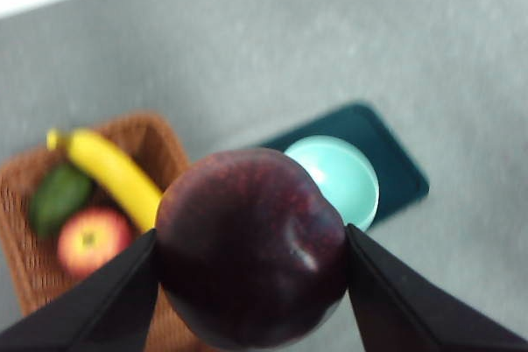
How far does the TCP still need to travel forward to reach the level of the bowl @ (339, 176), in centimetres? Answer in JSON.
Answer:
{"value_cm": 35}
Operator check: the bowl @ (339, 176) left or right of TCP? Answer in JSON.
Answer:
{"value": "right"}
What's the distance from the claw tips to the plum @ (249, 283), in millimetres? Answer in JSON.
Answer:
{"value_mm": 29}
